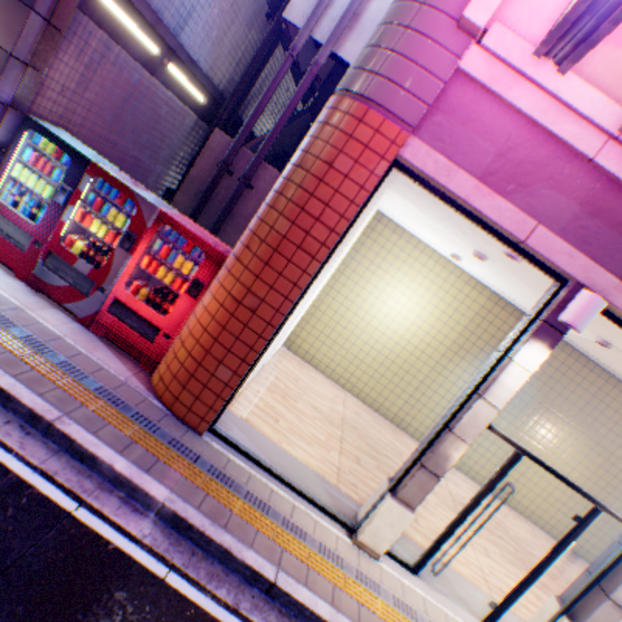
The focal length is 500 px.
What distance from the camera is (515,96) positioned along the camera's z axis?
565cm

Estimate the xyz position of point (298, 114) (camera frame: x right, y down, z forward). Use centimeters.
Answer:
(-45, -616, 1634)

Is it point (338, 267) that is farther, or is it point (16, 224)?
point (338, 267)

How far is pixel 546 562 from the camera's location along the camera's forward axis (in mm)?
6512

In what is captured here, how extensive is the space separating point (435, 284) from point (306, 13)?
687 centimetres

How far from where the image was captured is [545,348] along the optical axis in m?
6.00

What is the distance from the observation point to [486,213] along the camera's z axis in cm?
589

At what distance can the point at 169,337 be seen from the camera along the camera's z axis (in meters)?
6.99

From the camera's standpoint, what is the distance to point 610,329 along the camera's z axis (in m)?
8.04

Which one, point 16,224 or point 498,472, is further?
point 16,224

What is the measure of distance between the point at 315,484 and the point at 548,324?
12.7 ft

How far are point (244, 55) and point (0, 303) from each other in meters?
8.87

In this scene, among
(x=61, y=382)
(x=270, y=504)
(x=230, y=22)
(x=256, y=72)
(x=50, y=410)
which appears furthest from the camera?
(x=256, y=72)

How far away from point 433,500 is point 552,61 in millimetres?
7988

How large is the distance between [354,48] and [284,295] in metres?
6.88

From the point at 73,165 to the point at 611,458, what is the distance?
14.3 m

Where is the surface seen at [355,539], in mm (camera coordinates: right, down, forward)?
(586, 3040, 6387)

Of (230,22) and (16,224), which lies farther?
(230,22)

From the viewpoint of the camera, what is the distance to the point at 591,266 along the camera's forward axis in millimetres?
5849

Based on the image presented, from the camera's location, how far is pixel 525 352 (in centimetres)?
603

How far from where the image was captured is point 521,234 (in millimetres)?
5879

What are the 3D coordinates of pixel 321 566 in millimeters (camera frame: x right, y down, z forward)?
(116, 2937, 5454)

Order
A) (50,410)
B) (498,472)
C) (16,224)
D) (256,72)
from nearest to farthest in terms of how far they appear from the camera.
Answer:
(50,410) < (498,472) < (16,224) < (256,72)
